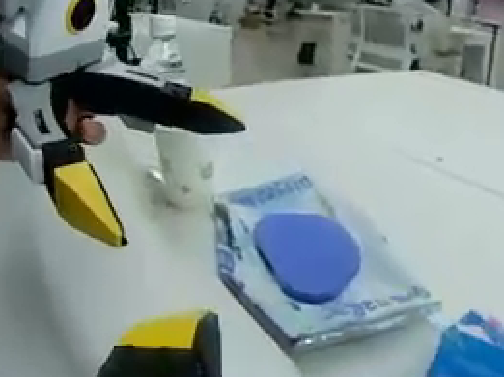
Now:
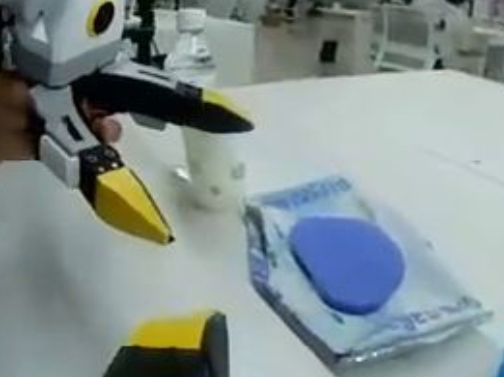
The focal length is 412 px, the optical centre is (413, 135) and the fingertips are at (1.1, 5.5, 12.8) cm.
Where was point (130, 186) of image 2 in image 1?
[87, 182]
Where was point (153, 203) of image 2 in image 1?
[108, 201]
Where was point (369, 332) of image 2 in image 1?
[323, 318]
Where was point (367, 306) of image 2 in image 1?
[323, 295]
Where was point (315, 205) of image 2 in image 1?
[280, 202]
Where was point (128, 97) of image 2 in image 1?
[115, 98]
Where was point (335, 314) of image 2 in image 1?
[293, 303]
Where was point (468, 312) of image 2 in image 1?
[417, 301]
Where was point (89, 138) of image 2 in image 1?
[57, 132]
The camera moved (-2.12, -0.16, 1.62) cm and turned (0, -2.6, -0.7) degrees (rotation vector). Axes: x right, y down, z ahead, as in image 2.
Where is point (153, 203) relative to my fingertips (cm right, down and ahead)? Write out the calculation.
Match in image 1: (108, 201)
Lens distortion: too large to triangulate
Depth ≈ 17.4 cm
Right of the camera ≈ -13.0 cm
Down from the camera ≈ 3.4 cm
From the fingertips = (right, down, depth) - fingertips = (-13.0, 3.4, 17.4) - (1.1, 5.5, 12.8) = (-14.1, -2.1, 4.6) cm
Would the fingertips close on that exact spot? no
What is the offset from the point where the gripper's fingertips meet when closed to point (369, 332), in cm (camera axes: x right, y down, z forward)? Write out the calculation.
Match in image 1: (323, 318)
Lens distortion: too large to triangulate
Depth ≈ 22.3 cm
Right of the camera ≈ -2.6 cm
Down from the camera ≈ 11.6 cm
From the fingertips = (right, down, depth) - fingertips = (-2.6, 11.6, 22.3) - (1.1, 5.5, 12.8) = (-3.7, 6.1, 9.5) cm
Would the fingertips close on that exact spot? no
